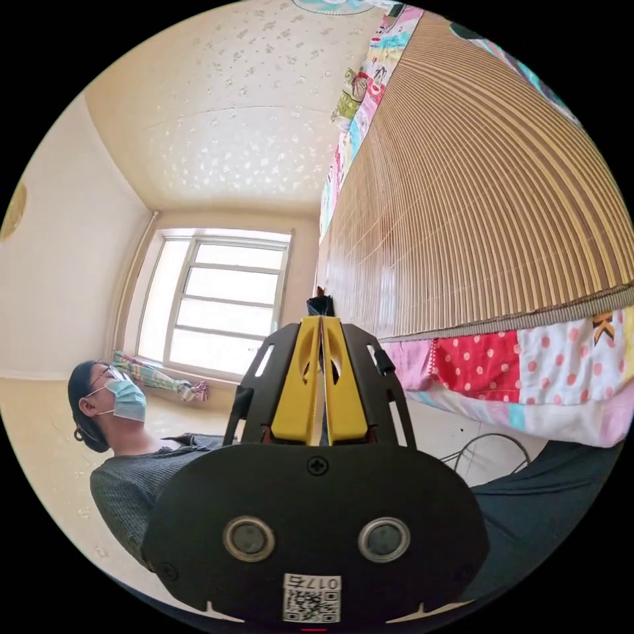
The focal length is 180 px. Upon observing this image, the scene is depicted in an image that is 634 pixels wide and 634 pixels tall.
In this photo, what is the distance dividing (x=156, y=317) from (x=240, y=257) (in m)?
1.348

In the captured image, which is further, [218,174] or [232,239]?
[232,239]

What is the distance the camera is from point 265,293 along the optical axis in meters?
2.070

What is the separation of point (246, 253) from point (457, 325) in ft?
7.740

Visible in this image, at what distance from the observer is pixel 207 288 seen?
1978 millimetres

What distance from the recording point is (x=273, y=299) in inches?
81.43

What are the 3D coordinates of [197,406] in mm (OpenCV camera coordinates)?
(-1282, 916, 1654)

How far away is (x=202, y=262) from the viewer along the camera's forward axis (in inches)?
79.00

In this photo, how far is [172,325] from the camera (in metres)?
1.846

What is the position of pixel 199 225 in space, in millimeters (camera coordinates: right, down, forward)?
(-1426, -1196, 1834)

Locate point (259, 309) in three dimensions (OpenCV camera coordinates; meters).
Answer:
(-0.628, -0.148, 2.035)

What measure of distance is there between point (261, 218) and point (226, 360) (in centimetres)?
170.8

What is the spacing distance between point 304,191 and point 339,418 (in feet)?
6.964

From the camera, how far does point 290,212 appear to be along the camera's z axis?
1.994m

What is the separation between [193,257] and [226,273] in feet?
1.801

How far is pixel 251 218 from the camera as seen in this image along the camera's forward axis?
1.944 m

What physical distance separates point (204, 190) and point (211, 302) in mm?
1308

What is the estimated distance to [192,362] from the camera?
1.844m

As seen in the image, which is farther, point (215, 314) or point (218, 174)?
point (215, 314)

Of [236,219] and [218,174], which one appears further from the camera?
[236,219]

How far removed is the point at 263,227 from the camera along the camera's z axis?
6.448ft
